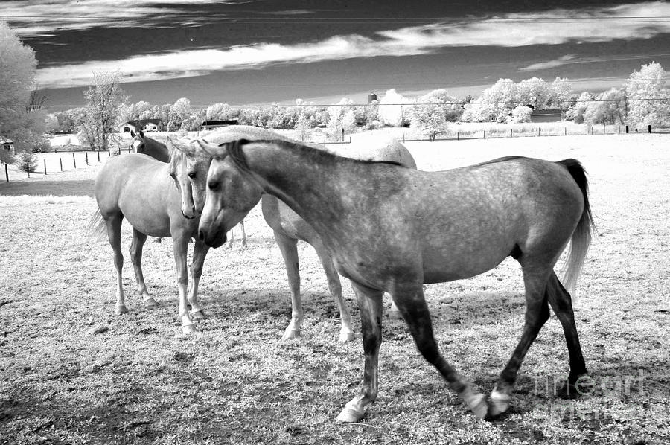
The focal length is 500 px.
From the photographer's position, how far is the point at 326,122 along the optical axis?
51.7 metres

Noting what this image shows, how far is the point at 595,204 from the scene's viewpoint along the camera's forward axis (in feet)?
39.9

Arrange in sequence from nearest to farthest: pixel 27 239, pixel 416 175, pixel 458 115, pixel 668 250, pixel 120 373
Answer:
pixel 416 175, pixel 120 373, pixel 668 250, pixel 27 239, pixel 458 115

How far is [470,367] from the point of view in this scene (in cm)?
398

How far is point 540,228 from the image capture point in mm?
3100

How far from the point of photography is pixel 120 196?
19.4ft

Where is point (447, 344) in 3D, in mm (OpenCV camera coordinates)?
(1014, 1094, 4488)

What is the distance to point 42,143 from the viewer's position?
103 feet

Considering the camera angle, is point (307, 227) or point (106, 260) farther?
point (106, 260)

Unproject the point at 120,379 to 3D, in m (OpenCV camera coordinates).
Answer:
(-1.73, 1.27, 4.04)

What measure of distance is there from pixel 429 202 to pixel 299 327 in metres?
2.43

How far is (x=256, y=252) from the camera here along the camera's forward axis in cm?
893

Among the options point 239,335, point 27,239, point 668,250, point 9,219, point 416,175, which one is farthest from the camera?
point 9,219

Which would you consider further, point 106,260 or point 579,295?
point 106,260

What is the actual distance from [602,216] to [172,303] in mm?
8843

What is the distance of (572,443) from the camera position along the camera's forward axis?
2818mm

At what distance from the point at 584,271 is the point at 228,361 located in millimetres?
4864

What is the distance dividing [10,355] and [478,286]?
5131 mm

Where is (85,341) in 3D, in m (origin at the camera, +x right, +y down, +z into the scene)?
(-2.47, 1.19, 4.96)

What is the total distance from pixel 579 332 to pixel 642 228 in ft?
18.7

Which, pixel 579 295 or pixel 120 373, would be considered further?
pixel 579 295

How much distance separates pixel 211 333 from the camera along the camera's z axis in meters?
5.07

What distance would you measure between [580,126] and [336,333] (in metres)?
53.3
